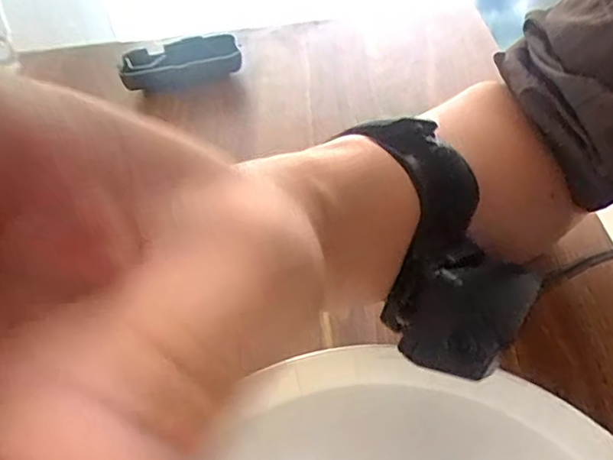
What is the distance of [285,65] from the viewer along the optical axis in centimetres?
56.3

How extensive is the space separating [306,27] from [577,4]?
0.403 m

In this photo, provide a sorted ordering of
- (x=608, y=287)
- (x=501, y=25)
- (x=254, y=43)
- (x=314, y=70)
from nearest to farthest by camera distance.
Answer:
(x=608, y=287)
(x=314, y=70)
(x=254, y=43)
(x=501, y=25)

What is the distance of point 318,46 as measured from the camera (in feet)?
1.912

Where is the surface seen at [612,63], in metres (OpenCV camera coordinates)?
(0.124, -0.068, 0.241)

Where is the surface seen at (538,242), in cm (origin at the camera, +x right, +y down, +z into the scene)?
(11.5, 0.6, 29.3)

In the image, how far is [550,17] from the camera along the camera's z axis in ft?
0.899

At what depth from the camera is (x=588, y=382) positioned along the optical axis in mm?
290

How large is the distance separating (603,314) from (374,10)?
0.865 metres

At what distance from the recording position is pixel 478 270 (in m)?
0.226

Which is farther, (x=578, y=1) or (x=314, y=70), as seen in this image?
(x=314, y=70)

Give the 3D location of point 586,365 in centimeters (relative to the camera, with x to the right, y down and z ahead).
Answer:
(14.1, 6.8, 29.7)

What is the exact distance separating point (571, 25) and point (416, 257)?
0.132m

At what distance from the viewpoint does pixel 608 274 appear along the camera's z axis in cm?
33.6

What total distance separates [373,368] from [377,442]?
0.096ft

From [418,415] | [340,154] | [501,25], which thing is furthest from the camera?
[501,25]

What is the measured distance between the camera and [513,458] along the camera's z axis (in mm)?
229

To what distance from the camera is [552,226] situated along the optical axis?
0.293m

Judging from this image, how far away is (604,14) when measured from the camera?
24.9 centimetres

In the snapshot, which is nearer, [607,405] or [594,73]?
[594,73]

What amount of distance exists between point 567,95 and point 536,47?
0.116ft

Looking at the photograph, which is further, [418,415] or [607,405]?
[607,405]

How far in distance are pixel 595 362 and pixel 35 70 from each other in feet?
2.121
